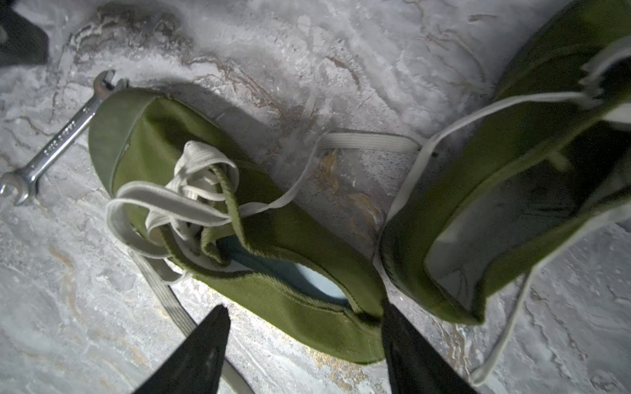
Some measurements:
The range from the camera to point (270, 108) is 193 millimeters.
In camera coordinates, point (356, 43) has a depth of 191 millimeters.
The range from the camera to point (393, 178) is 191 millimeters.
